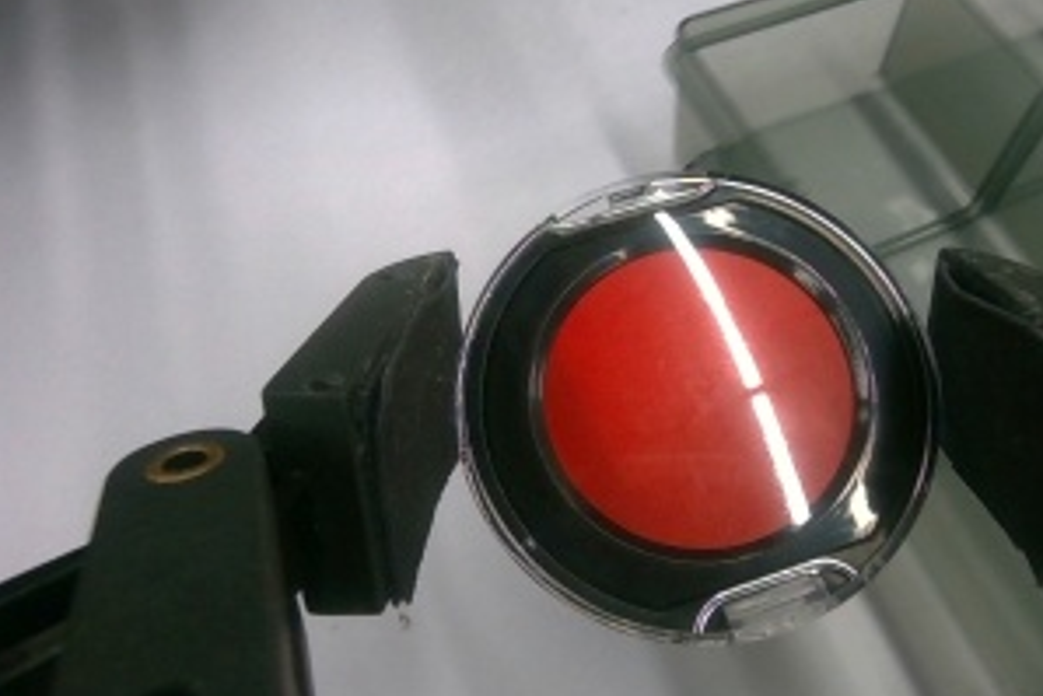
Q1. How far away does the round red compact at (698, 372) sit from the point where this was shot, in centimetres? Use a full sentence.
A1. The distance between the lens and the round red compact at (698, 372) is 9 cm.

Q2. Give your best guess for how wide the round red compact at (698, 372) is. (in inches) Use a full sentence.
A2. From the image, the width of the round red compact at (698, 372) is estimated at 2 in.

